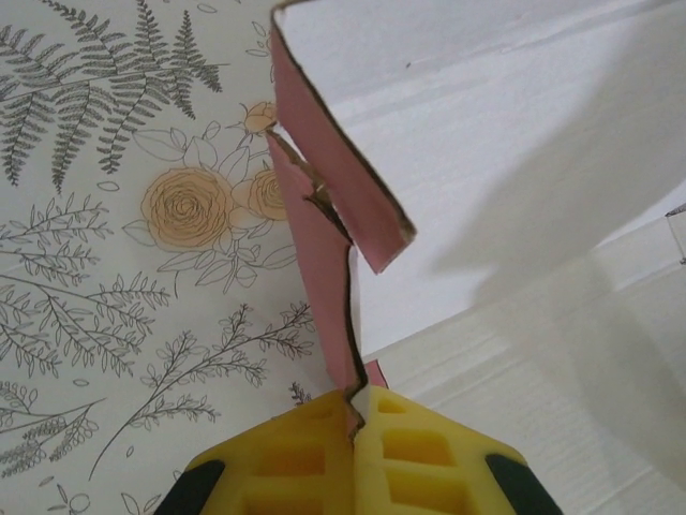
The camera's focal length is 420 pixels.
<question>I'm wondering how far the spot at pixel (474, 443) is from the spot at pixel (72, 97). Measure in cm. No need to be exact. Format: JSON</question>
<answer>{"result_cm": 22}</answer>
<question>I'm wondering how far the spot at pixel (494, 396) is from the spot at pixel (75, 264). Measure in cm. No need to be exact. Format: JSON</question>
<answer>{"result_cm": 19}</answer>
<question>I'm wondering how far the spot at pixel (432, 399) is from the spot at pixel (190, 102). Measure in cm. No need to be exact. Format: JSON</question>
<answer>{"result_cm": 18}</answer>
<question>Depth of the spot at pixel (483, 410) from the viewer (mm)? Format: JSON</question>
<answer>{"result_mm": 188}</answer>
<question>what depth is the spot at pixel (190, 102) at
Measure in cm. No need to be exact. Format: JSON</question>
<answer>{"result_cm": 20}</answer>
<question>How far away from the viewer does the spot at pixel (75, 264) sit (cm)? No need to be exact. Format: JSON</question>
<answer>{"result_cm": 18}</answer>
